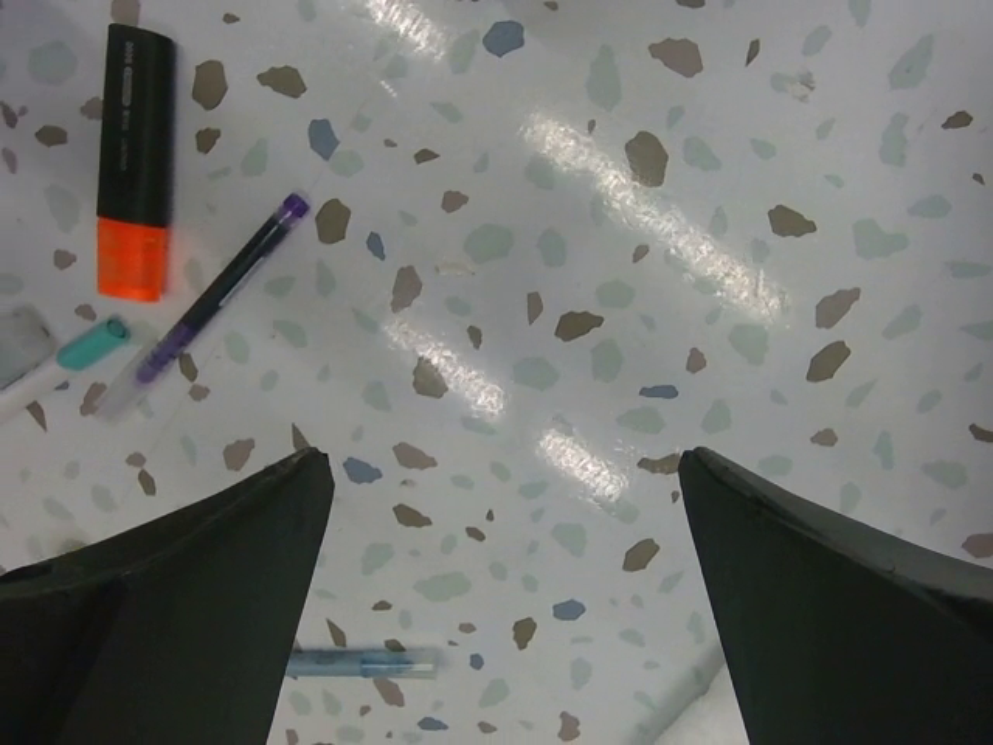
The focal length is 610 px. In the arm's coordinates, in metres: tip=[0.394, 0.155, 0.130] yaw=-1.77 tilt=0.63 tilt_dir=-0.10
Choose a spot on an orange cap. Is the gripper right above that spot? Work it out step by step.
Orange cap: pixel (129, 249)
Where the gripper would land: (524, 355)
Gap right in the picture ~ -0.162 m
Gap up in the picture ~ 0.046 m
Picture right, in the arm's axes = (cos(yaw), sin(yaw)) = (cos(-1.77), sin(-1.77)) = (-0.198, -0.980)
Picture up, in the arm's axes = (-sin(yaw), cos(yaw)) = (0.980, -0.198)
Move = gap right * picture right + gap up * picture up = -0.162 * (-0.198, -0.980) + 0.046 * (0.980, -0.198) = (0.077, 0.150) m
New position = tip + move = (0.394, 0.155) + (0.077, 0.150) = (0.471, 0.305) m
Distance to move = sqrt(0.077**2 + 0.150**2) = 0.169 m
Lined up (within 0.02 m)? 0.169 >= 0.02, so no
